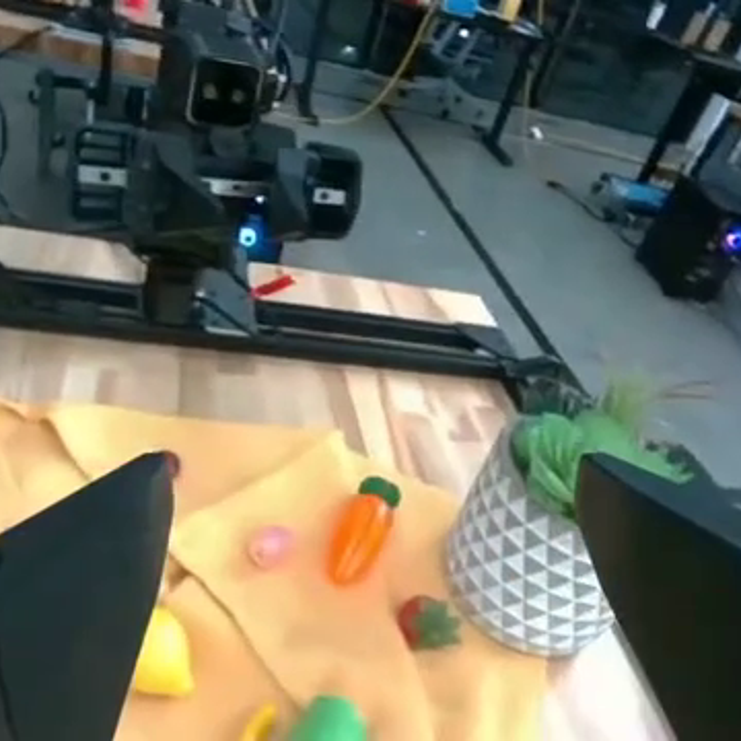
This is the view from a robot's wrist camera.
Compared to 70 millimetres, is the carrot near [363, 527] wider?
no
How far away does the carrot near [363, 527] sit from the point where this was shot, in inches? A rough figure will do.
Depth: 19 inches.
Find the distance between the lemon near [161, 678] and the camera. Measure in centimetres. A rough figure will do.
About 37 centimetres.
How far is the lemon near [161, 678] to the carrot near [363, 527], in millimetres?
~170 millimetres
